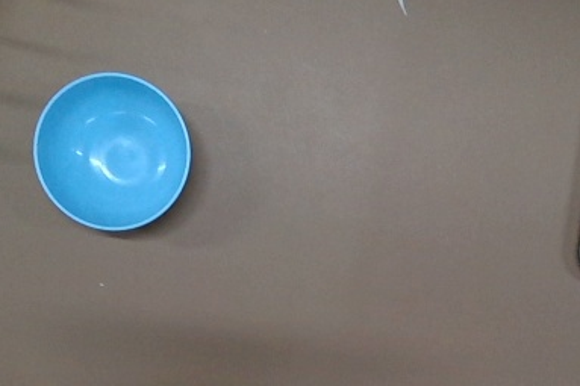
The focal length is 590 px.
If you were moving the blue bowl seen at (x=111, y=135) instead, would you move it left or right, as the camera sees it, to put it dead centre? right
Pushing it away from the image centre, which direction does the blue bowl seen at (x=111, y=135) go: right or left? left
